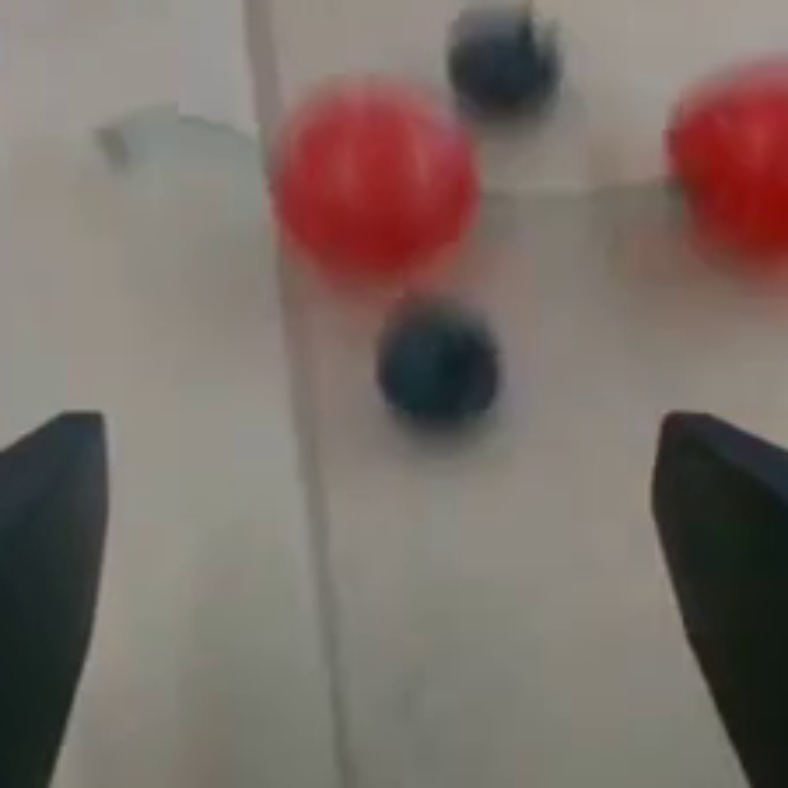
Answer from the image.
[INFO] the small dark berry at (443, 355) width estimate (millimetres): 15
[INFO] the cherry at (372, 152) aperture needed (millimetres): 26
